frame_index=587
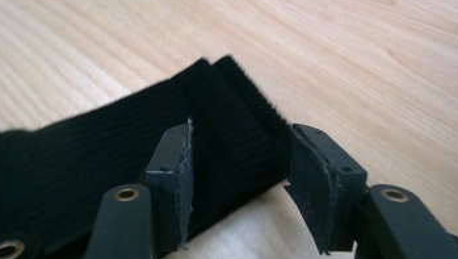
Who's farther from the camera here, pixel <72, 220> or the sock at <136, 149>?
the sock at <136, 149>

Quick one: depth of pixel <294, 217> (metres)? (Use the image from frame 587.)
~0.12 m

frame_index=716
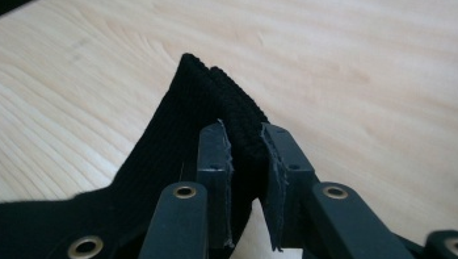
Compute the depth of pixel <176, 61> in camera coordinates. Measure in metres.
~0.27 m

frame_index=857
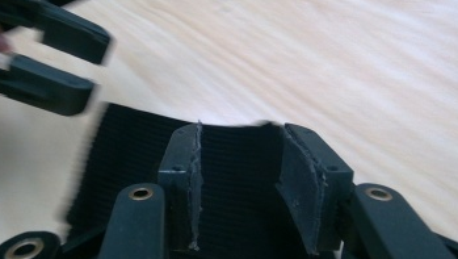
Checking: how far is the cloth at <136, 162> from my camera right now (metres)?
~0.19 m

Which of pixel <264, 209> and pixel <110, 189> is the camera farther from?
pixel <110, 189>

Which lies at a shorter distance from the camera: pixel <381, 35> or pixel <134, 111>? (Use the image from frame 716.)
pixel <134, 111>

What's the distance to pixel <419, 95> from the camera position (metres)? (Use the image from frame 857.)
~0.20 m

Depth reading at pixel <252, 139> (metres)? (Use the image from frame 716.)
~0.10 m

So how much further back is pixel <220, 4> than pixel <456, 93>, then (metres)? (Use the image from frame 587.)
~0.04 m

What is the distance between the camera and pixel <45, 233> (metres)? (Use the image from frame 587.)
~0.09 m

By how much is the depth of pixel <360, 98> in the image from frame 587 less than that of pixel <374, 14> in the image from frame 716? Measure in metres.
0.14 m

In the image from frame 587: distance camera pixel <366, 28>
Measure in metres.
~0.19 m

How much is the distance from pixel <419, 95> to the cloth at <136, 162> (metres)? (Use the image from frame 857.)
~0.20 m

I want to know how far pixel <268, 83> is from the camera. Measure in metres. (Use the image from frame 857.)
~0.22 m

